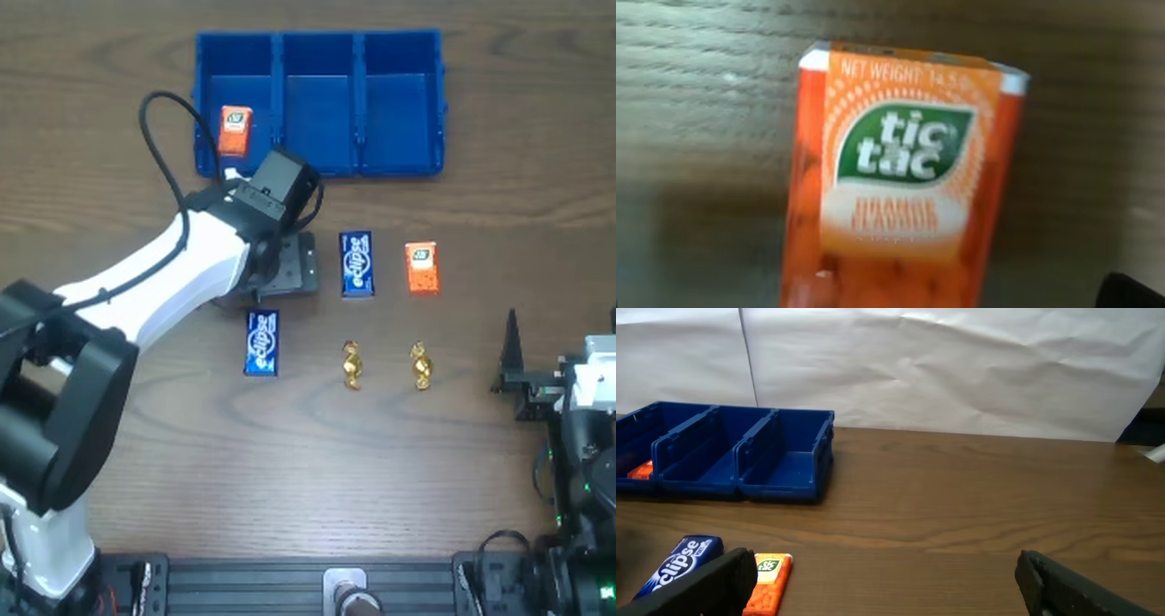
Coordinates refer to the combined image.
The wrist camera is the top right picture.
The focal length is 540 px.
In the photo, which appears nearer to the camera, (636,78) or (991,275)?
(636,78)

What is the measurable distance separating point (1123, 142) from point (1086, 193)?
0.013 meters

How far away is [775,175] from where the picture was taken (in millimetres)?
108

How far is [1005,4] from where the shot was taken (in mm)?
103

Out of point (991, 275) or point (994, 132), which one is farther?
point (991, 275)

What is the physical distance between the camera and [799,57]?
101 mm

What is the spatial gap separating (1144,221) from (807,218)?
0.072 metres

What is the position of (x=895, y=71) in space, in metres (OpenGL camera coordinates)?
(0.001, 0.014, -0.088)

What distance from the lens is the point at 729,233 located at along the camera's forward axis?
0.361 feet

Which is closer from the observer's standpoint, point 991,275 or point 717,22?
point 717,22

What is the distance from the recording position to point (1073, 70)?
4.26 inches

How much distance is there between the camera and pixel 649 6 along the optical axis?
9.5cm

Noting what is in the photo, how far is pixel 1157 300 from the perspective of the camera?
87 millimetres

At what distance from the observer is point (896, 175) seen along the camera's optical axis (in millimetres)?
93

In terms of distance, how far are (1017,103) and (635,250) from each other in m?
0.082

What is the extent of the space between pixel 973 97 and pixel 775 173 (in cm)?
4.3

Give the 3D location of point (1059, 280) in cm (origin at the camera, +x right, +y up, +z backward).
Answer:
(3.6, -2.7, -12.2)

